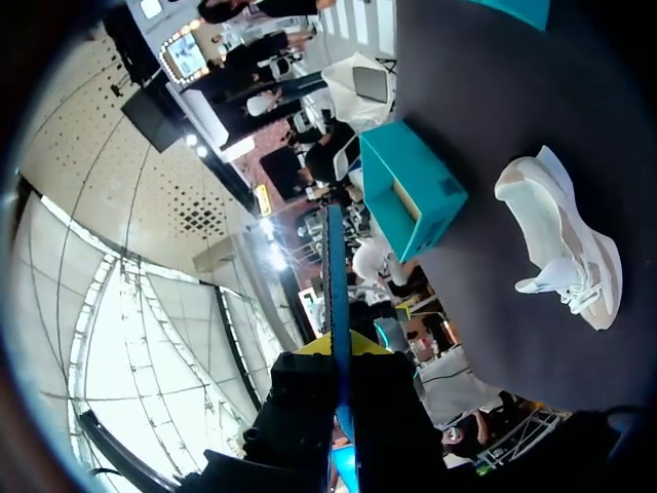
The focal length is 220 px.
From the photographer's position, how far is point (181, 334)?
380.8 cm

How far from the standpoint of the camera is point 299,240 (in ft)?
23.261

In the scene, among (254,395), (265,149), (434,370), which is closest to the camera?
(434,370)

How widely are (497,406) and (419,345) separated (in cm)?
135.1

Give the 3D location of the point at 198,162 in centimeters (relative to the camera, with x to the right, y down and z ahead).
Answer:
(-421.2, -261.4, 485.1)

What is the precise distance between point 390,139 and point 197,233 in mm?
6522

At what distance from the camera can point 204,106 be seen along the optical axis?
13.441ft

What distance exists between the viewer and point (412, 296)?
2.779 metres

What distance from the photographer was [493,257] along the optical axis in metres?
0.432

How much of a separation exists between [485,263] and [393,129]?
1.425 feet

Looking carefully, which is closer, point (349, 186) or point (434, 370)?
point (434, 370)

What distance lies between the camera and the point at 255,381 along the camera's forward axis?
5.090 metres

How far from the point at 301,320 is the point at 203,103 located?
786.6 centimetres

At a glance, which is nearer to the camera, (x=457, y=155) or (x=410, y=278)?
(x=457, y=155)

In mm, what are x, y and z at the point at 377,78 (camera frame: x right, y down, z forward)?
(227, -1174, 1096)

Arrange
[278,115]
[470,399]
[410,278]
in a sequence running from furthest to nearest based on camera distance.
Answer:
[278,115]
[410,278]
[470,399]

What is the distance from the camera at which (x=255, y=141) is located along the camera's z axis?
19.198 ft

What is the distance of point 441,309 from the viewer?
2337 mm

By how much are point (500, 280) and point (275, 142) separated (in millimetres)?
7048

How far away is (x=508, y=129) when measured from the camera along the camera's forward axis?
0.233 m

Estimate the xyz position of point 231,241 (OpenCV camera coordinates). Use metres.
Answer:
(-3.419, -0.333, 5.970)

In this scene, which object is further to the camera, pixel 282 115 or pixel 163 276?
pixel 282 115

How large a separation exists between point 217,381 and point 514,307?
5.833m
